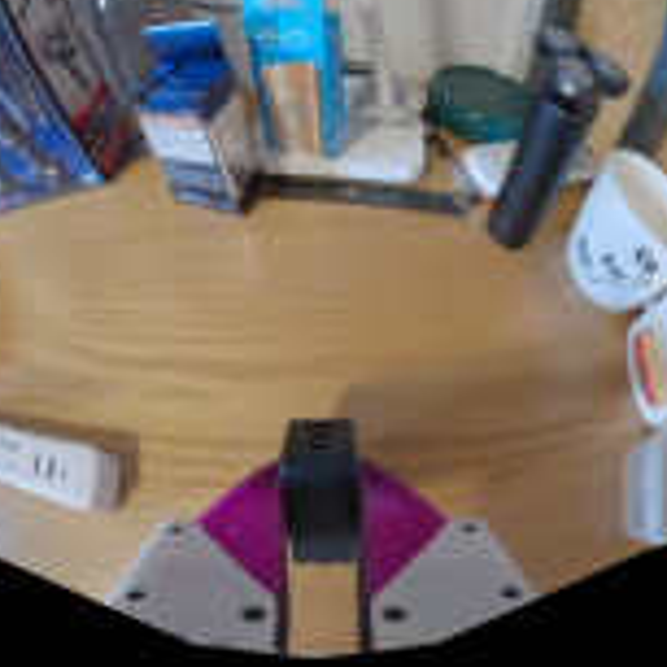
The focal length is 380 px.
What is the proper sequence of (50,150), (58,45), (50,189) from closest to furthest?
(58,45)
(50,150)
(50,189)

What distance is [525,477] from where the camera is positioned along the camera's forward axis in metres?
0.197

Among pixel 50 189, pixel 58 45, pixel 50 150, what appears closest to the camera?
pixel 58 45

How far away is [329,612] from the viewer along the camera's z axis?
172mm

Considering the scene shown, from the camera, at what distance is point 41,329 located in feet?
0.803

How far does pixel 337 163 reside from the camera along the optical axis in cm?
26.9

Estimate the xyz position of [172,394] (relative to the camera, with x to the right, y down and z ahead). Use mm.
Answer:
(-101, 40, 224)

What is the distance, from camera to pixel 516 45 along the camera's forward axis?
308 mm

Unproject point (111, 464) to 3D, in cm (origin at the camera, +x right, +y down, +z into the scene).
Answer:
(-13.4, 8.2, 19.4)

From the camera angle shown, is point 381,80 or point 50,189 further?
point 50,189

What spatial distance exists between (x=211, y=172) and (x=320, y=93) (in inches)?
3.57

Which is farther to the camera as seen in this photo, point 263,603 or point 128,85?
point 128,85

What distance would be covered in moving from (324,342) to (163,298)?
0.394ft

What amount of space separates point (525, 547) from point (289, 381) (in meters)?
0.181

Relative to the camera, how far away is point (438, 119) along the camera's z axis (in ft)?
1.011

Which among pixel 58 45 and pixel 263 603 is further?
pixel 58 45

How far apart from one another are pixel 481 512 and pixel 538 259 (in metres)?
0.184

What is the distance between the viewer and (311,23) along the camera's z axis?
0.163 m

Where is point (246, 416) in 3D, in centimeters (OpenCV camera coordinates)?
(-5.1, 4.9, 21.8)

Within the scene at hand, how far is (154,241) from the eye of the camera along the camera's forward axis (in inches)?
10.71

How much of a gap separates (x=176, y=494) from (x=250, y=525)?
0.426 ft

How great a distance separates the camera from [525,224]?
23.1 centimetres

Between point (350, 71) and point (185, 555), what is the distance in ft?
1.418
